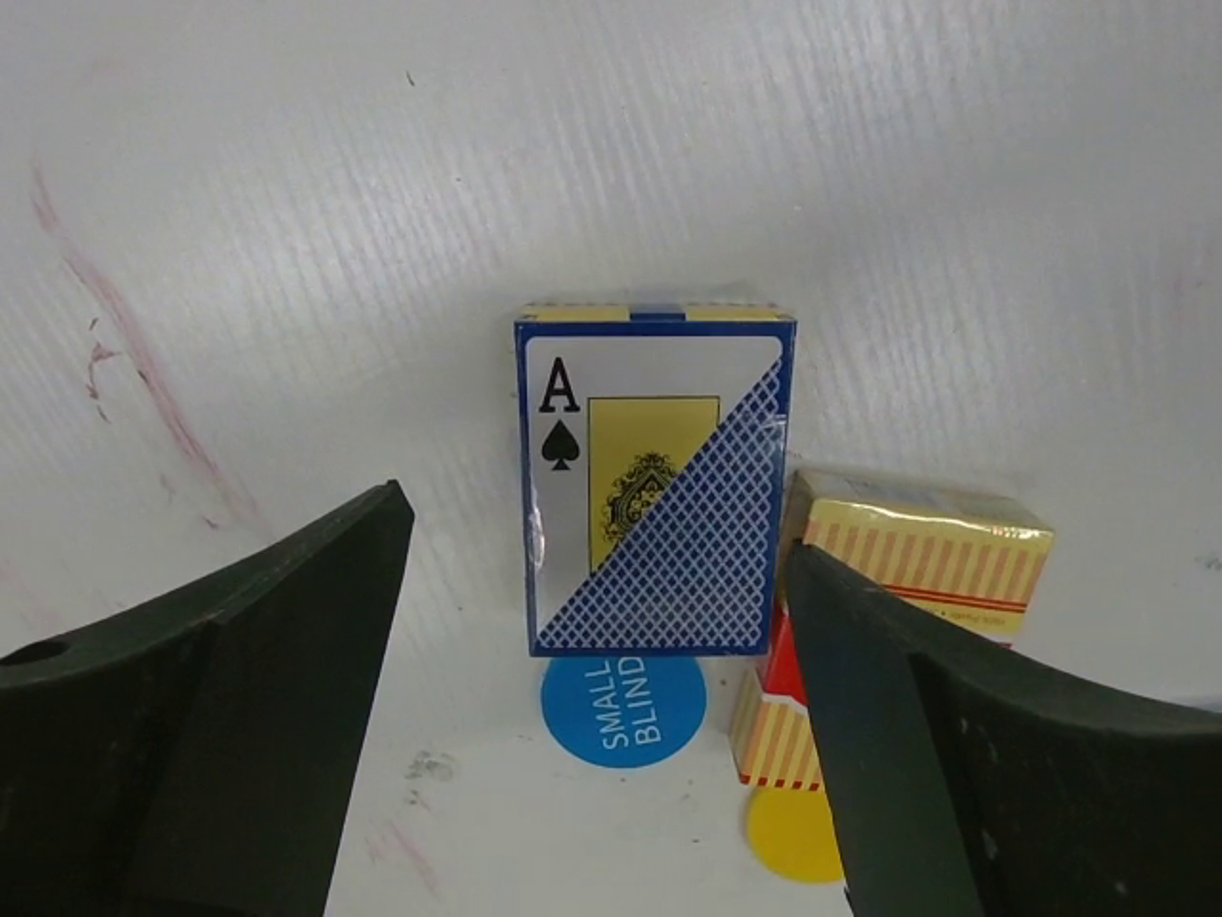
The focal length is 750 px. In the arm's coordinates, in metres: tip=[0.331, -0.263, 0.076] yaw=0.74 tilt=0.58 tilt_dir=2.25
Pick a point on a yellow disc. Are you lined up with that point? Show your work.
Yellow disc: at (791, 835)
Going straight down, the gripper lands at: (585, 498)
Gap right in the image ≈ 0.065 m
Gap up in the image ≈ -0.127 m
Image right, in the arm's axes = (cos(yaw), sin(yaw)) = (cos(0.74), sin(0.74)) = (0.738, 0.674)
Image up, in the arm's axes = (-sin(yaw), cos(yaw)) = (-0.674, 0.738)
Move = gap right * image right + gap up * image up = 0.065 * (0.738, 0.674) + (-0.127) * (-0.674, 0.738) = (0.134, -0.050) m
Goal = tip + move = (0.331, -0.263) + (0.134, -0.050) = (0.465, -0.313) m
Length of the move = sqrt(0.134^2 + (-0.050)^2) = 0.143 m
Lined up (within 0.02 m)? 0.143 >= 0.02, so no
